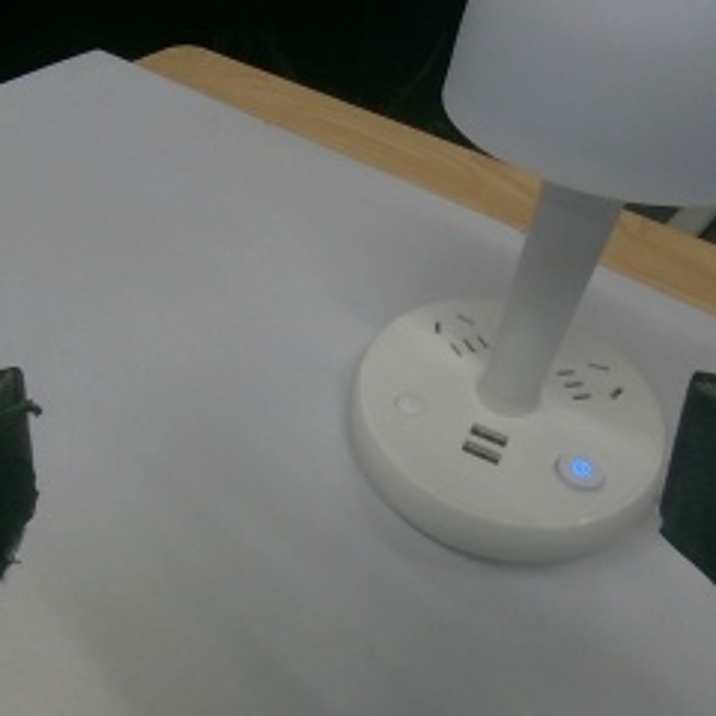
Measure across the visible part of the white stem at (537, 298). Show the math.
True span: about 2.0 cm
Edge pixels: (510, 288), (571, 312)
Apparent span = sqrt((571 - 510)^2 + (312 - 288)^2) = 66 px
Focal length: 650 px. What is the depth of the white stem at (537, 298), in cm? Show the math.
Depth = focal length * true span / apparent span = 650 * 2.0 / 66 = 19.7 cm
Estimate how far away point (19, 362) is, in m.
0.298
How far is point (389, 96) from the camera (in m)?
1.425
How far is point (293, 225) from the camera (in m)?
0.374
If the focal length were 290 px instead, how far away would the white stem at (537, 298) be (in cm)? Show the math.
Depth = focal length * true span / apparent span = 290 * 2.0 / 66 = 8.8 cm
